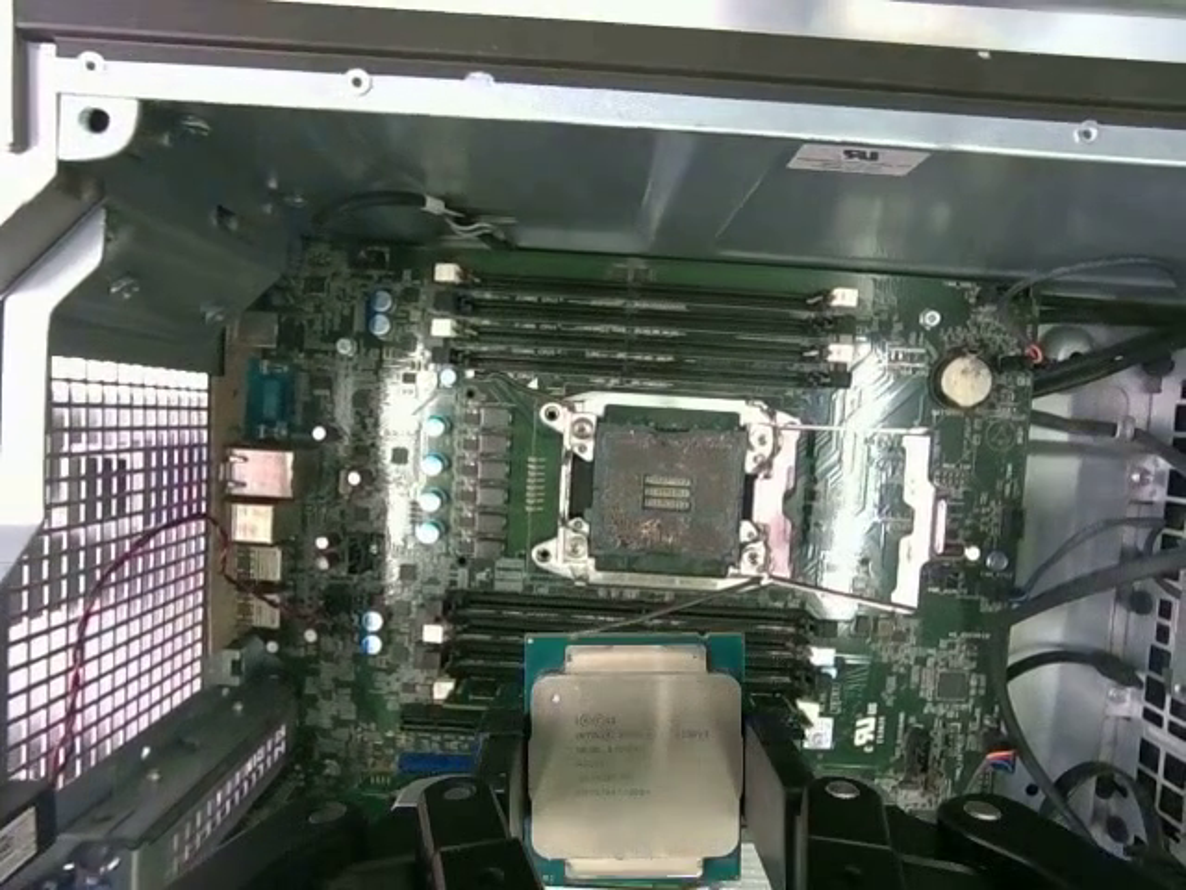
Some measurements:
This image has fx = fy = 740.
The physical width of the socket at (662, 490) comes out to 8.8 centimeters.
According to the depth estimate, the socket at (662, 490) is 29.0 centimeters from the camera.
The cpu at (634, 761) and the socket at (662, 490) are 15.5 centimeters apart.
